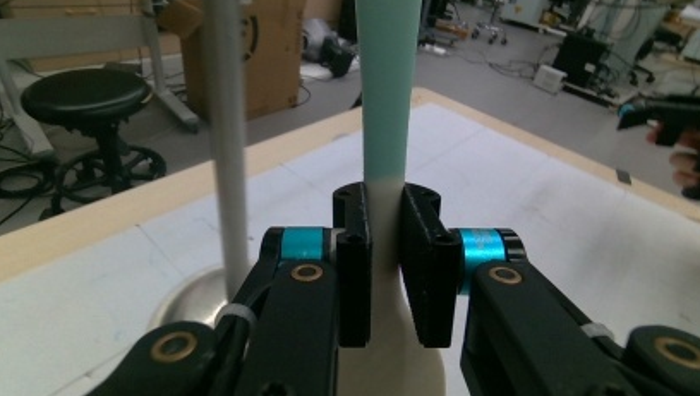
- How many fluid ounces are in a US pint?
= There are 16 US fluid ounces in a US pint.
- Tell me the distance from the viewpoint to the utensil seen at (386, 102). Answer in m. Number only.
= 0.085
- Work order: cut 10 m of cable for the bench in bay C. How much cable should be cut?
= The work order calls for 10 m of cable.
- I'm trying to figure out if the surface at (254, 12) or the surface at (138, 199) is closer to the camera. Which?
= surface at (138, 199)
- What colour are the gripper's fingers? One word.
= Black
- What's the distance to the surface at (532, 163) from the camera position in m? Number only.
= 0.640
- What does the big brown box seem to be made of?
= It seems to be made of cardboard.
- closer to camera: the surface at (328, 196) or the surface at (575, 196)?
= surface at (328, 196)
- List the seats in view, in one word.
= Stool
